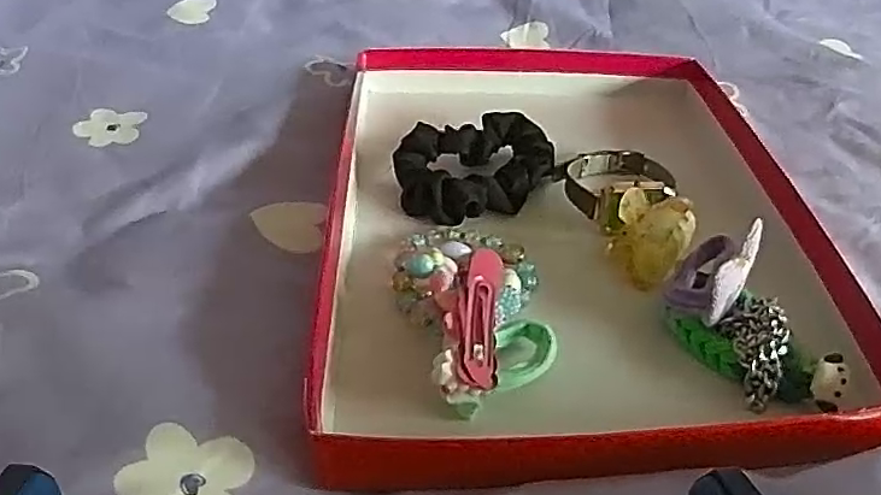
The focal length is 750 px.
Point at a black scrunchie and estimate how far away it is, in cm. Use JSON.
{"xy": [432, 194], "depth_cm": 33.6}
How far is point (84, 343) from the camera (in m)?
0.269
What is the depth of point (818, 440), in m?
0.204
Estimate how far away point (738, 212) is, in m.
0.336
